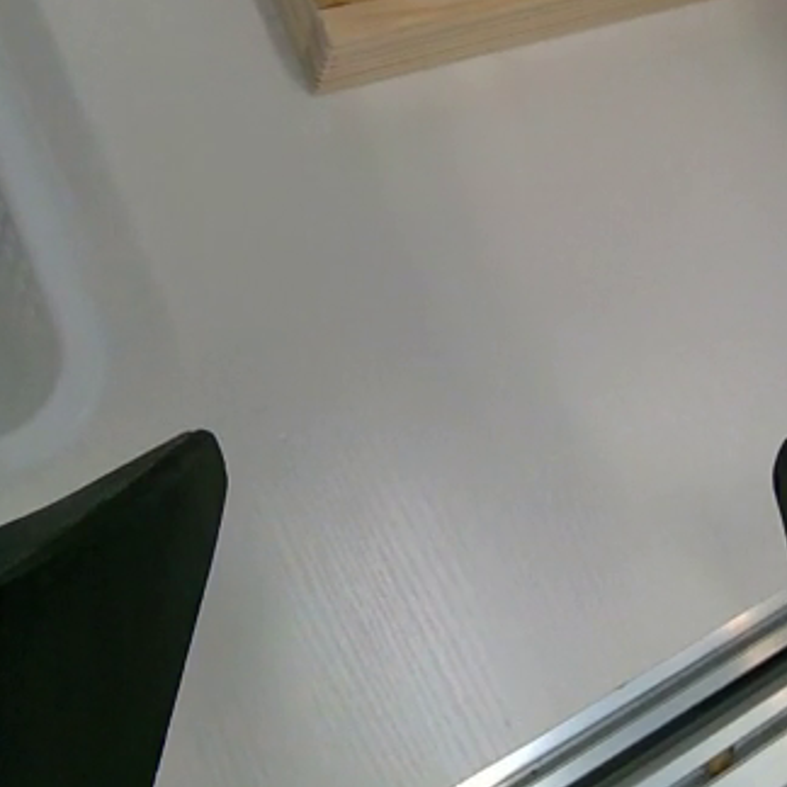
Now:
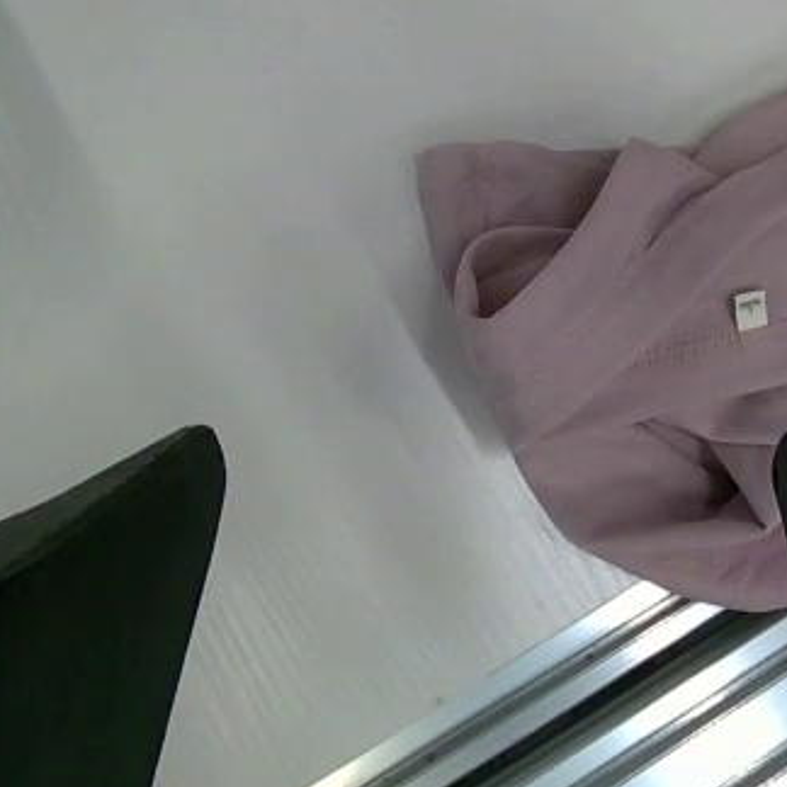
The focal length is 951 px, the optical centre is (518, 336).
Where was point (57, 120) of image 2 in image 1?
[138, 263]
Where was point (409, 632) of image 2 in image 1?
[399, 741]
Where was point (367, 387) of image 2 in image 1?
[382, 523]
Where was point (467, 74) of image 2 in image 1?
[484, 269]
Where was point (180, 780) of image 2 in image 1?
out of view
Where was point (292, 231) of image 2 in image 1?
[331, 383]
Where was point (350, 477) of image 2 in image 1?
[361, 600]
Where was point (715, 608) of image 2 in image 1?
[646, 732]
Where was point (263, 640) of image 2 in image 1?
[273, 742]
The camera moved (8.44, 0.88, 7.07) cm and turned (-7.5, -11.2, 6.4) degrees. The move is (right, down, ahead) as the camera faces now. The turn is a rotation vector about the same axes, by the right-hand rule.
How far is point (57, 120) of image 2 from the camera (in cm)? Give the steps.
Same point in image 1: (138, 263)
Lens distortion: small
Without the rotation = (138, 263) rotated by (7.5, 11.2, -6.4) degrees = (324, 175)
Shift in x = 324 - 57 = 267 px
Pixels from centre = 324 - 518 = -194 px
Depth = (focal length × move right - pixels from centre × move ahead) / shift = (951 × 8.44 - (-194) × 7.07) / 267 = (8026.44 - (-1371.58)) / 267 = 9398.02 / 267 = 35.2 cm
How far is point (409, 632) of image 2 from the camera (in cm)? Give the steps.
Same point in image 1: (399, 741)
Lens distortion: small
Without the rotation = (399, 741) rotated by (7.5, 11.2, -6.4) degrees = (624, 601)
Shift in x = 624 - 409 = 215 px
Pixels from centre = 624 - 518 = 106 px
Depth = (focal length × move right - pixels from centre × move ahead) / shift = (951 × 8.44 - 106 × 7.07) / 215 = (8026.44 - 749.42) / 215 = 7277.02 / 215 = 33.8 cm
